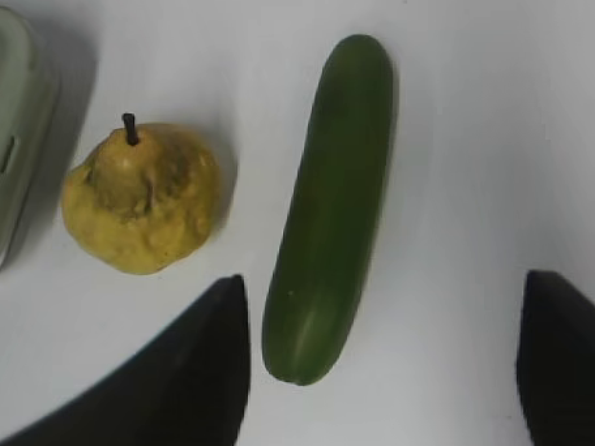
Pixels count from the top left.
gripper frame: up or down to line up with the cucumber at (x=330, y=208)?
Down
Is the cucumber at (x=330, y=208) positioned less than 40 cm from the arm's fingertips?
Yes
